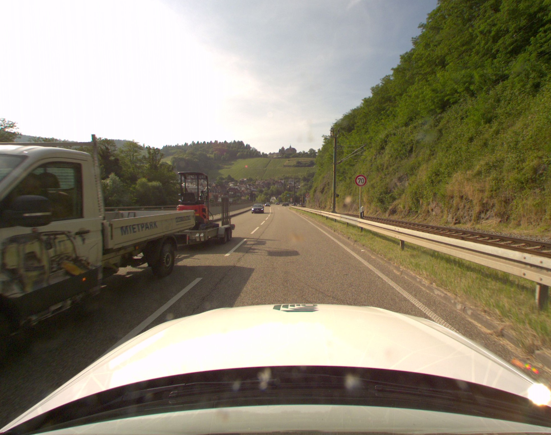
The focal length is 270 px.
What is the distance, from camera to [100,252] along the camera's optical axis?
13.1 feet

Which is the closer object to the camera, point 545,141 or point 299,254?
point 299,254

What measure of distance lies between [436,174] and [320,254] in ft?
61.9

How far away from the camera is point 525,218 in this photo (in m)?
13.2

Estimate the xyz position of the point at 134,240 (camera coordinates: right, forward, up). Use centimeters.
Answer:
(-236, 477, -37)

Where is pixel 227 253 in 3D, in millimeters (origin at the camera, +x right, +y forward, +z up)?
(-1418, 8551, -1086)

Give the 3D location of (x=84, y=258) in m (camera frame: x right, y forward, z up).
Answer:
(-2.43, 3.67, -0.51)

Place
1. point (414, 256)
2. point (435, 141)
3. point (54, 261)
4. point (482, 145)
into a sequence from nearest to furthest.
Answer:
point (54, 261), point (414, 256), point (482, 145), point (435, 141)

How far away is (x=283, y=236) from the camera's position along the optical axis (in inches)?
495

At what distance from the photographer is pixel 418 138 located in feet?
99.7

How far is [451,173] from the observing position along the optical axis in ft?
64.7

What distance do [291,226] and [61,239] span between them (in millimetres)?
14501

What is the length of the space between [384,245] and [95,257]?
257 inches

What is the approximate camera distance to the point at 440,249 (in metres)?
5.05

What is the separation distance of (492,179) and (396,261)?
47.4 ft

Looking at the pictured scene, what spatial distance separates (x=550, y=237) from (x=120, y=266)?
15.8 metres

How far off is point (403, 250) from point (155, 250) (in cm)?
589

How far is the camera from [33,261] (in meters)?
3.02

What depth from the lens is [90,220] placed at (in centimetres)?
381

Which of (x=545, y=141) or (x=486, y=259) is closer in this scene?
(x=486, y=259)

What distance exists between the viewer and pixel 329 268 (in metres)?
6.28

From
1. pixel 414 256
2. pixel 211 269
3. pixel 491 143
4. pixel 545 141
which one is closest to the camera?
pixel 414 256

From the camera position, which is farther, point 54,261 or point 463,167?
point 463,167
